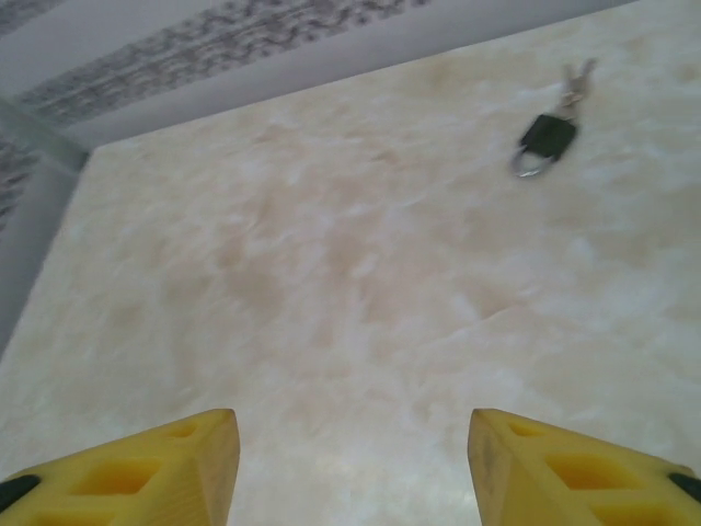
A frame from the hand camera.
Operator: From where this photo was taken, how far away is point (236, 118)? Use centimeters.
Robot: Approximately 52.2 centimeters.
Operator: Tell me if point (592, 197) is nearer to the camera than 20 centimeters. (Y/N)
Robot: N.
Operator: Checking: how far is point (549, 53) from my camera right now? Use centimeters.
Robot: Approximately 35.5 centimeters.
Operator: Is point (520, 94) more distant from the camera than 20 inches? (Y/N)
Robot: N.
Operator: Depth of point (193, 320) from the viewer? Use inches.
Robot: Approximately 16.5 inches.
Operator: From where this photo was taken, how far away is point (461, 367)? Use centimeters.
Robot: Approximately 28.8 centimeters.
